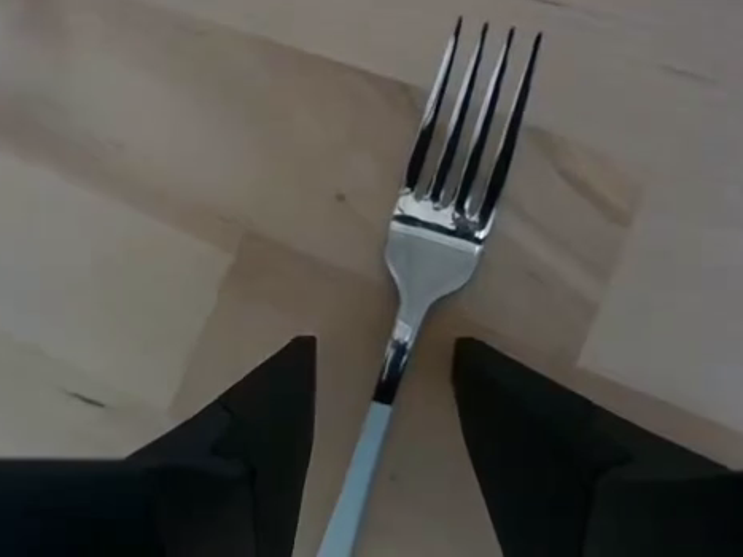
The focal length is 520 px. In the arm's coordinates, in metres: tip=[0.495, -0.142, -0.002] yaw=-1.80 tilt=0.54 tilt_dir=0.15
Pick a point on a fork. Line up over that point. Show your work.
Fork: at (447, 223)
Spot straight below the gripper: (396, 365)
Gap right in the picture ≈ 0.011 m
Gap up in the picture ≈ 0.030 m
Picture right, in the arm's axes = (cos(yaw), sin(yaw)) = (cos(-1.80), sin(-1.80)) = (-0.227, -0.974)
Picture up, in the arm's axes = (-sin(yaw), cos(yaw)) = (0.974, -0.227)
Move = gap right · picture right + gap up · picture up = 0.011 · (-0.227, -0.974) + 0.030 · (0.974, -0.227) = (0.027, -0.018) m
New position = tip + move = (0.495, -0.142) + (0.027, -0.018) = (0.522, -0.160) m
Length of the move = √(0.027² + (-0.018)²) = 0.032 m
Lined up before the move (within 0.02 m)? 0.032 ≥ 0.02, so no
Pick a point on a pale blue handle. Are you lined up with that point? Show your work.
Pale blue handle: at (361, 478)
Spot straight below the gripper: (396, 365)
Gap right in the picture ≈ -0.008 m
Gap up in the picture ≈ -0.023 m
Picture right, in the arm's axes = (cos(yaw), sin(yaw)) = (cos(-1.80), sin(-1.80)) = (-0.227, -0.974)
Picture up, in the arm's axes = (-sin(yaw), cos(yaw)) = (0.974, -0.227)
Move = gap right · picture right + gap up · picture up = -0.008 · (-0.227, -0.974) + (-0.023) · (0.974, -0.227) = (-0.021, 0.013) m
New position = tip + move = (0.495, -0.142) + (-0.021, 0.013) = (0.474, -0.129) m
Length of the move = √((-0.021)² + 0.013²) = 0.025 m
Lined up (within 0.02 m)? 0.025 ≥ 0.02, so no
